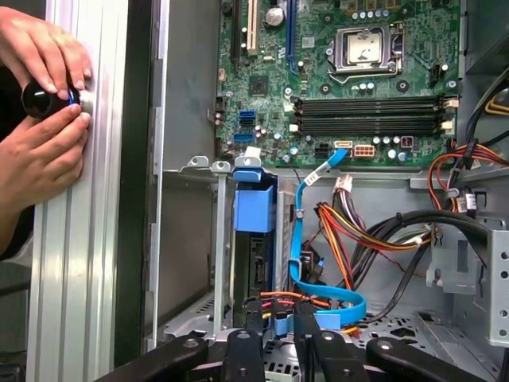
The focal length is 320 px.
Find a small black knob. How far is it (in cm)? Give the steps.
Location: (41, 103)
Edge pixels: (21, 97), (66, 105)
Span in pixels = √((66 - 21)² + (105 - 97)²) = 46 px
Real span ≈ 5.3 cm
Depth = focal length · real span / span in pixels = 320 · 5.3 / 46 = 36.9 cm
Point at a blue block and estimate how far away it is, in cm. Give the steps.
Location: (255, 207)
Edge pixels: (254, 190), (254, 231)
Span in pixels = 231 - 190 = 41 px
Real span ≈ 2.6 cm
Depth = focal length · real span / span in pixels = 320 · 2.6 / 41 = 20.3 cm
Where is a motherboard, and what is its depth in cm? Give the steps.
Location: (320, 76)
Edge pixels: (218, 82), (459, 84)
Span in pixels = √((459 - 218)² + (84 - 82)²) = 241 px
Real span ≈ 24.7 cm
Depth = focal length · real span / span in pixels = 320 · 24.7 / 241 = 32.8 cm
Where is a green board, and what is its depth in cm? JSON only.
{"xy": [430, 21], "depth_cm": 30.8}
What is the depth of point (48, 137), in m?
0.379
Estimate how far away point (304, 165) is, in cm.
33.6
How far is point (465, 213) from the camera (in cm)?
26.6
